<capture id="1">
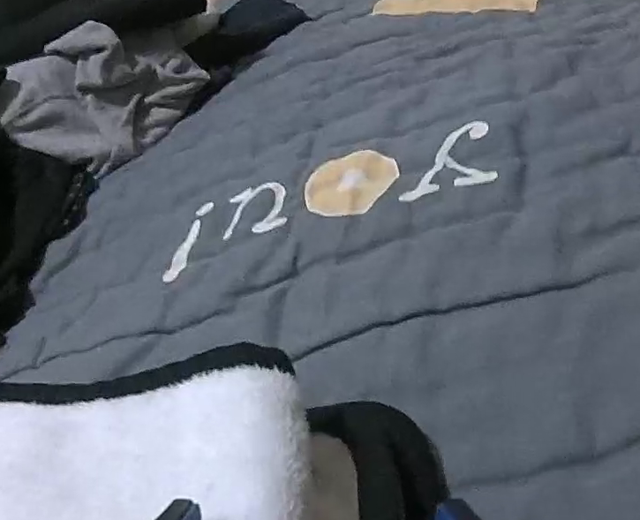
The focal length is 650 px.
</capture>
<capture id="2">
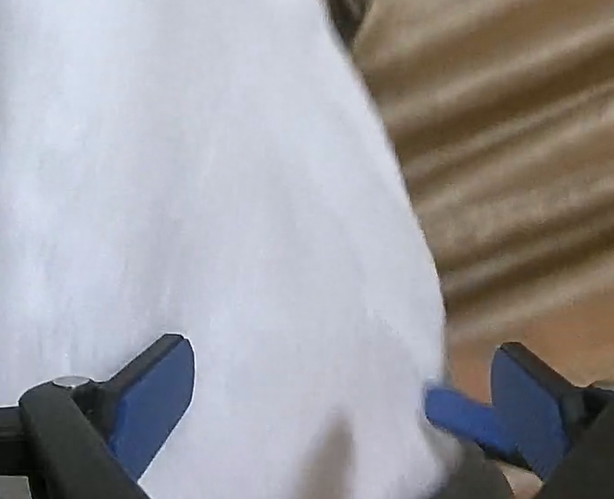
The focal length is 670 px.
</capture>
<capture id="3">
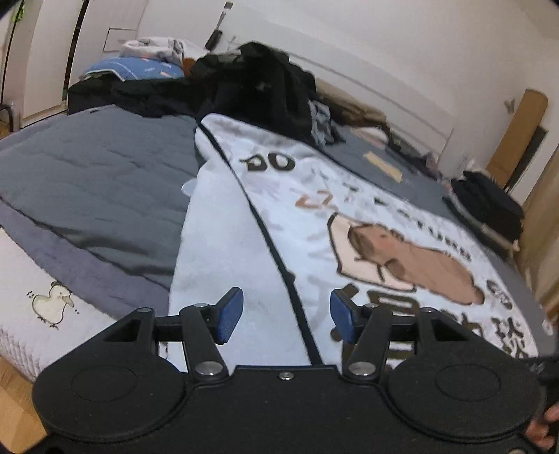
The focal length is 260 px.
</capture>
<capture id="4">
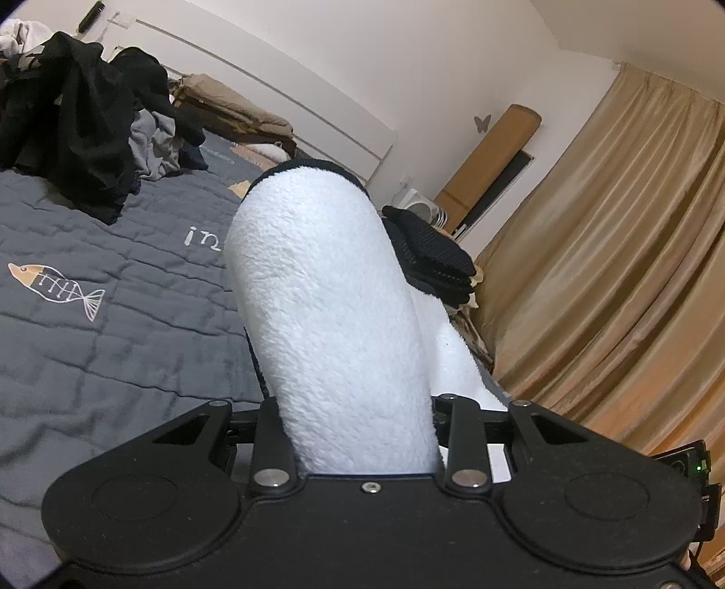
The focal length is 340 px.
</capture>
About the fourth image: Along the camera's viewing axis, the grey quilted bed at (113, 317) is 29.8 cm out.
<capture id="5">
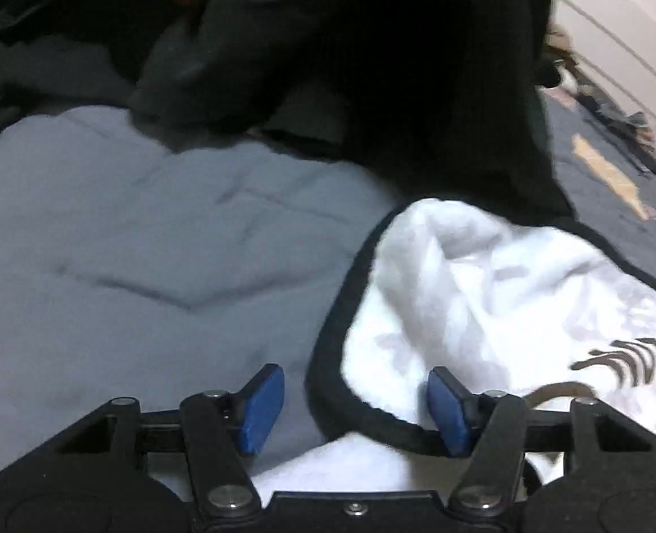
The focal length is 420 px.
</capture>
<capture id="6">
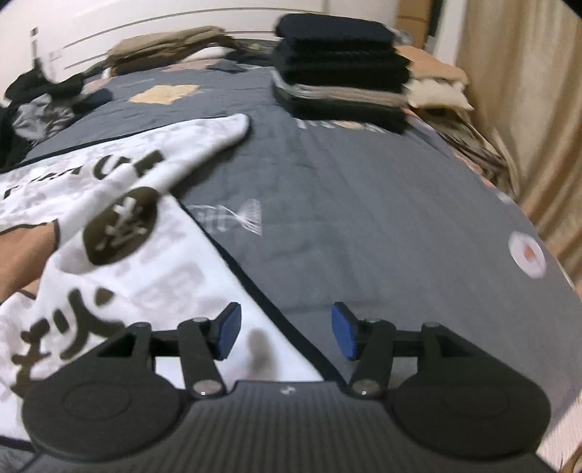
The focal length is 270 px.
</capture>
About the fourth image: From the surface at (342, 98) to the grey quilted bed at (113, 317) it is 178.1 cm.
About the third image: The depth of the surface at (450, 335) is 7.3 cm.
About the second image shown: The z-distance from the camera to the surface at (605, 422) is 8.4 cm.
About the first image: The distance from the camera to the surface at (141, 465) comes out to 16.8 cm.
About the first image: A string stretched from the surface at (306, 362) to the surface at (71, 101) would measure 43.4 cm.
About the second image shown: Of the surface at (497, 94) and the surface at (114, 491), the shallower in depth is the surface at (114, 491).
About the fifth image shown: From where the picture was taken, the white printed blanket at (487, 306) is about 21.7 cm away.
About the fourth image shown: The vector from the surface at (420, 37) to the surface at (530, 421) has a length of 220.8 cm.
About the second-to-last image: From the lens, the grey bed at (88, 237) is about 17.6 cm away.
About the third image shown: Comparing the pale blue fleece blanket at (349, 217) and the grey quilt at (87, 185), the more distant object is the pale blue fleece blanket.
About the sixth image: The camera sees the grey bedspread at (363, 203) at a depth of 30.9 cm.
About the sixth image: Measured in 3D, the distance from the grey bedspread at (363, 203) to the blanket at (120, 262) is 27.3 cm.
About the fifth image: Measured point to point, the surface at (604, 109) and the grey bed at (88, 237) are 172.8 cm apart.
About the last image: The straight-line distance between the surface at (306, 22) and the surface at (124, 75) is 108.8 cm.
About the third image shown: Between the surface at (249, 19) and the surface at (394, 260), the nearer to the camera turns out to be the surface at (394, 260).
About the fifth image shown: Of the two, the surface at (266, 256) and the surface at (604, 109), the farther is the surface at (604, 109).
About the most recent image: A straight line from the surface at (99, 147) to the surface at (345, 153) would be 45.7 cm long.
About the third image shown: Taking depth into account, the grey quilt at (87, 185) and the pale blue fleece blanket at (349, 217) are 43.0 cm apart.
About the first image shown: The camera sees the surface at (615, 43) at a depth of 41.2 cm.
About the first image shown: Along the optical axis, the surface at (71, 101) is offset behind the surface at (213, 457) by 42.5 cm.
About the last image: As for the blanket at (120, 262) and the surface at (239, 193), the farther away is the surface at (239, 193).
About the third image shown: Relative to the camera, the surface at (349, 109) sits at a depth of 148.9 cm.
